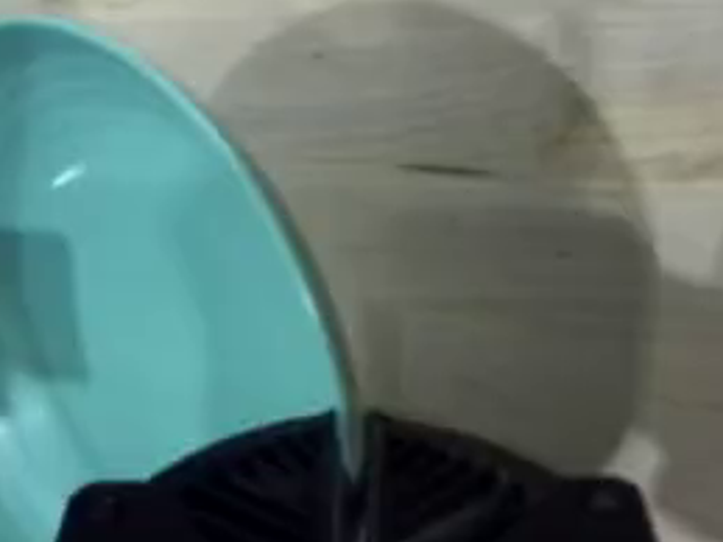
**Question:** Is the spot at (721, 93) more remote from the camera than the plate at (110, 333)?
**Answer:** yes

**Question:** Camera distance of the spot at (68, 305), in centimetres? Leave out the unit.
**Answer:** 24.1

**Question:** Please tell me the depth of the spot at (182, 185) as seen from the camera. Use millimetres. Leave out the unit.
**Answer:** 223

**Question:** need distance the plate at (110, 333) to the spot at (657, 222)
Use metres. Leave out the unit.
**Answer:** 0.152

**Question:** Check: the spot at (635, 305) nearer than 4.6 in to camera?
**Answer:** no

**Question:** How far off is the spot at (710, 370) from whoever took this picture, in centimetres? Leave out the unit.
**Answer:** 28.3

